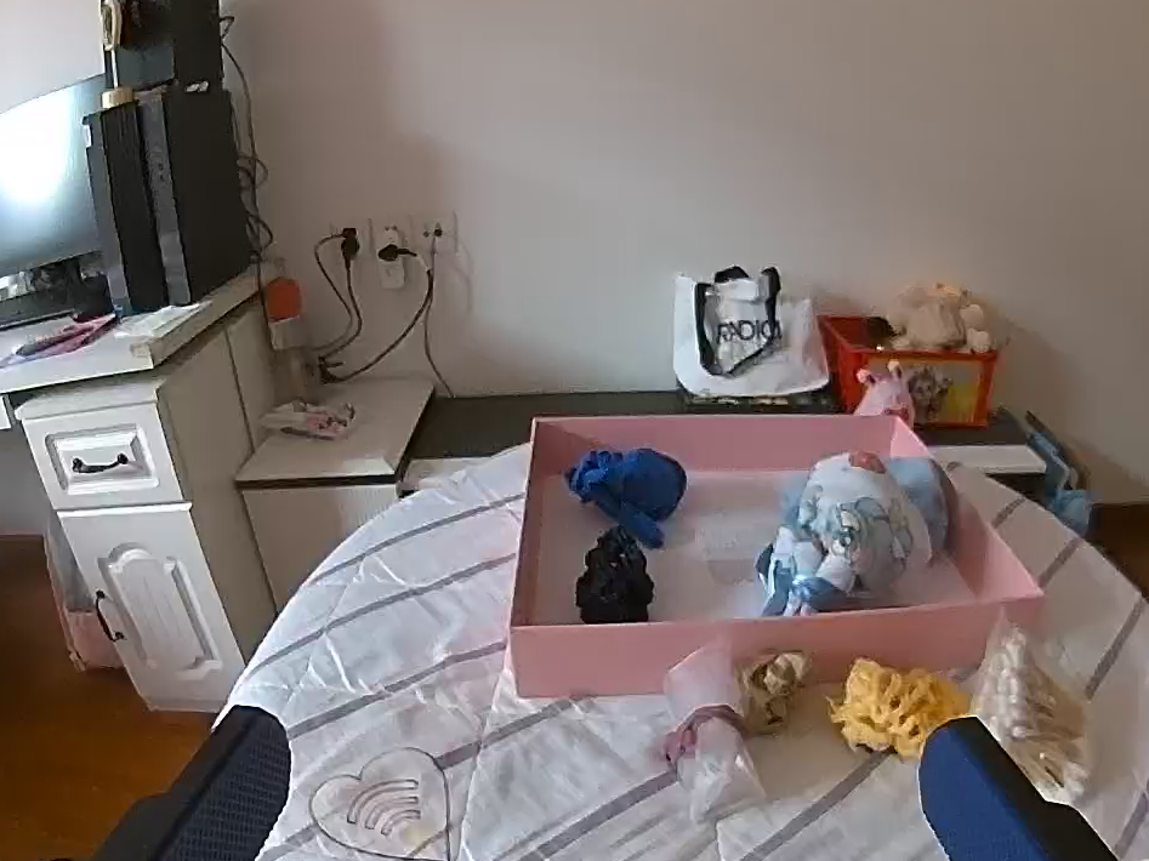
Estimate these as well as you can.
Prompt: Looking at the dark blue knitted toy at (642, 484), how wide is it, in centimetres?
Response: About 7.4 centimetres

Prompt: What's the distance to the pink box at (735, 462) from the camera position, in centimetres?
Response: About 63.8 centimetres

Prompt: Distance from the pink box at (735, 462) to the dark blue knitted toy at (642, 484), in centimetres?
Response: About 12.6 centimetres

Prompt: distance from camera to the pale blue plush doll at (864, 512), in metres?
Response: About 0.423 metres

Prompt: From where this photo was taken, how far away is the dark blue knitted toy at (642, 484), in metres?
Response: About 0.545 metres

